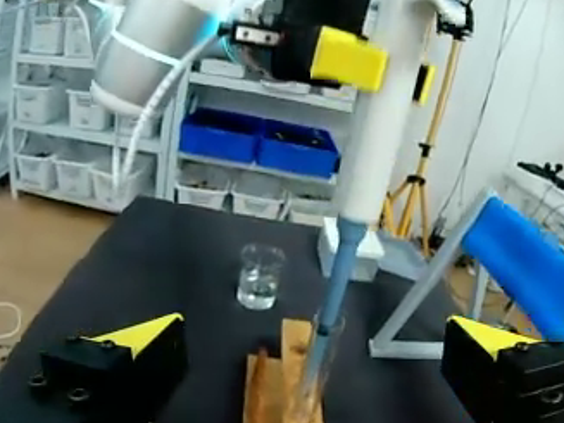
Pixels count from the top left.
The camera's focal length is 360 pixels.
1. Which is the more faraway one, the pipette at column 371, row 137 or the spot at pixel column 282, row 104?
The spot at pixel column 282, row 104
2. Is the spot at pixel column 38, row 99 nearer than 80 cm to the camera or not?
No
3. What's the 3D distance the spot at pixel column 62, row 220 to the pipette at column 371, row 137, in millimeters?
2311 mm
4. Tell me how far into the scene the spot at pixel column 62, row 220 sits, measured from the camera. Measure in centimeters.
199.3 cm
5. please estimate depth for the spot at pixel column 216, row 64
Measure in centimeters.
178.0 cm
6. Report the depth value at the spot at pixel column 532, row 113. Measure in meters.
2.330 m
